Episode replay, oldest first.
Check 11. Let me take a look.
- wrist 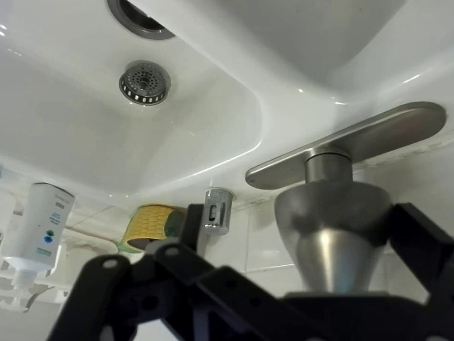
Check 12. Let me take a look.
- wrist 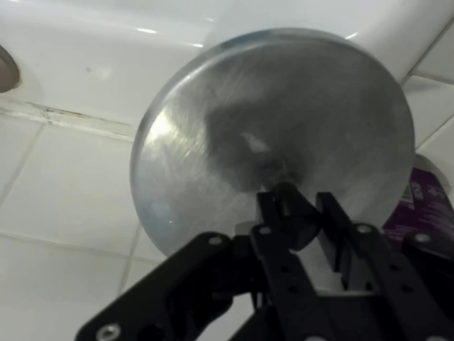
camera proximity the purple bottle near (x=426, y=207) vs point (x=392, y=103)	point (x=392, y=103)
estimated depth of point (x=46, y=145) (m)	0.315
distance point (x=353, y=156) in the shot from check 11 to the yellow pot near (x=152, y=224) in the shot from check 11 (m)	0.349
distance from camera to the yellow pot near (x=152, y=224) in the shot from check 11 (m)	0.591
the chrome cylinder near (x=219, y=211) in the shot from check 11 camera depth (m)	0.521
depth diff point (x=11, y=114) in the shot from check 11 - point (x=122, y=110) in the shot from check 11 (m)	-0.117
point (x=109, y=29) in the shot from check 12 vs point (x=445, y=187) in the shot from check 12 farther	point (x=445, y=187) in the shot from check 12
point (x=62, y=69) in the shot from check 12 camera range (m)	0.275
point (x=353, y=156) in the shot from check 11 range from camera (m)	0.406
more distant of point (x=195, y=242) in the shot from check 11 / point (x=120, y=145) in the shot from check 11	point (x=120, y=145) in the shot from check 11
